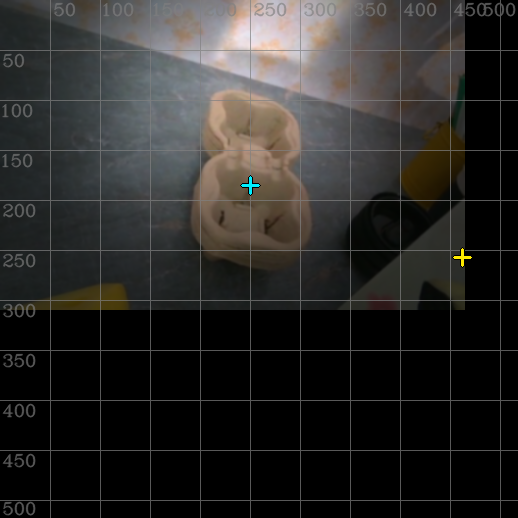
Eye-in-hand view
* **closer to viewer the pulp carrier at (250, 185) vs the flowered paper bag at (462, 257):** the flowered paper bag
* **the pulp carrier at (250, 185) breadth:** 103 mm
